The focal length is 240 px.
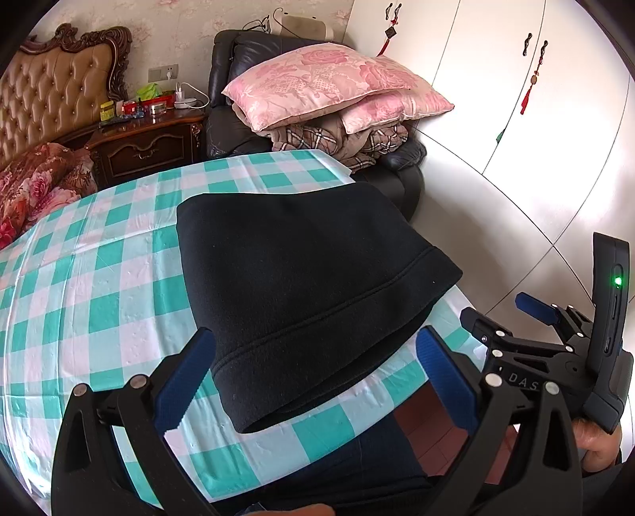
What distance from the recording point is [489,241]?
83.3cm

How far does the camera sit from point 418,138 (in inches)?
39.01

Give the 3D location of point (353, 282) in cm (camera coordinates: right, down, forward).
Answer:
(4.0, 2.3, 26.5)

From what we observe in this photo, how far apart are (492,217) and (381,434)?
909 millimetres

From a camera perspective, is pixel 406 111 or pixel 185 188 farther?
pixel 406 111

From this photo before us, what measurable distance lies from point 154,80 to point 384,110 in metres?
1.234

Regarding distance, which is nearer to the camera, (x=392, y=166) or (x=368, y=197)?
(x=368, y=197)

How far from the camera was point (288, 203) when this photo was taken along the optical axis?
0.337 meters

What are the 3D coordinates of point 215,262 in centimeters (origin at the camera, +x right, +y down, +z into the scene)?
(-11.2, 0.2, 25.4)

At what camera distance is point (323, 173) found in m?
0.553

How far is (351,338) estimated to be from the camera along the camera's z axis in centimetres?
21.4

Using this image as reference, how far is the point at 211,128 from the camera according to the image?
2.482 ft

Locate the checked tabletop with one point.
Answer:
(99, 286)

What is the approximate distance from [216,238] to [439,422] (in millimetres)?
1052

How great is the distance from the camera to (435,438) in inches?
28.01

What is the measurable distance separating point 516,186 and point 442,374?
0.963 meters

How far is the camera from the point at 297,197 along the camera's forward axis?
13.79 inches

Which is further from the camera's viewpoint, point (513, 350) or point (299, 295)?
point (299, 295)
